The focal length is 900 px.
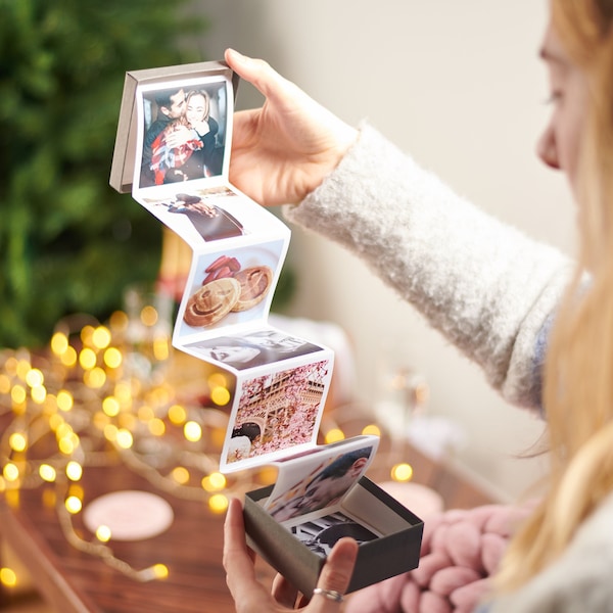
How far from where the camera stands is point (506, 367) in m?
1.18

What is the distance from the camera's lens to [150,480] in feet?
5.35

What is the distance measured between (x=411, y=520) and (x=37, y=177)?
71.9 inches

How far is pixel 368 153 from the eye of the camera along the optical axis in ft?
3.72

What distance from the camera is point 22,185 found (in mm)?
2525

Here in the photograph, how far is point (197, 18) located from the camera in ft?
9.04

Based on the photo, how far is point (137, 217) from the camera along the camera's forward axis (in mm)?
2809

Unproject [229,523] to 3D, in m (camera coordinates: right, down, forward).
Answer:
(-0.09, 0.24, 1.00)

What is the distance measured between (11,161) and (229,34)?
909 millimetres

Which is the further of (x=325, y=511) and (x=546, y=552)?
(x=325, y=511)

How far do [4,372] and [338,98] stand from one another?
3.96ft

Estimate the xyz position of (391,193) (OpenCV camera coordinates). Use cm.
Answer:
(11, -14, 114)

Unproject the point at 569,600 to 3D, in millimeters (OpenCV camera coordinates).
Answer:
(183, 204, 625)

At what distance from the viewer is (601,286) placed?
2.30 ft

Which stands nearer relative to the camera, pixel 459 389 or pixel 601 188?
pixel 601 188

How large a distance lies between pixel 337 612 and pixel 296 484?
0.15 meters

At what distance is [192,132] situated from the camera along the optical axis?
107 cm

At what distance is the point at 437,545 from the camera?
1.10 meters

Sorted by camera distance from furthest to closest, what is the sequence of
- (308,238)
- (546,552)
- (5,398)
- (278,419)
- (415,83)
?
(308,238) → (415,83) → (5,398) → (278,419) → (546,552)

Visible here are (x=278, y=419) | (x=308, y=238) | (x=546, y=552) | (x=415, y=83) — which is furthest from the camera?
(x=308, y=238)

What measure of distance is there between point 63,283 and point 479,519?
5.98 feet

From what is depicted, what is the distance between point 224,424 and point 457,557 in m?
0.82

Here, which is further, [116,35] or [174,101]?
[116,35]
